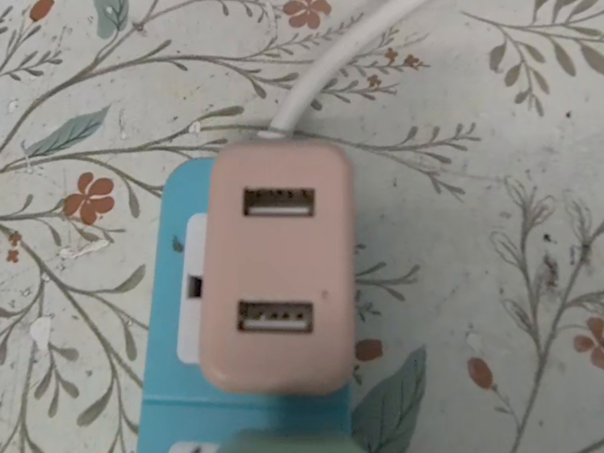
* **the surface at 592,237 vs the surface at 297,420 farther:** The surface at 592,237.
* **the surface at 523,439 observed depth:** 6.4 in.
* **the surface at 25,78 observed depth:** 7.6 in.
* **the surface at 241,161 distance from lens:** 4.0 in.
